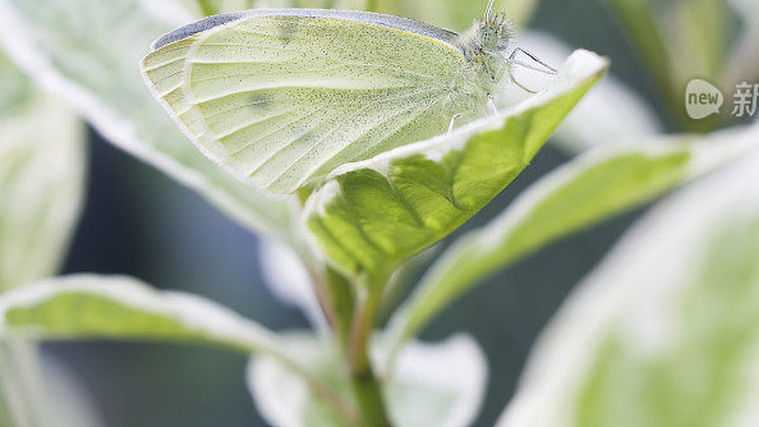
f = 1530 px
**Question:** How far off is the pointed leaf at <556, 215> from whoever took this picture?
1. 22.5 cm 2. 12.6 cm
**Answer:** 2

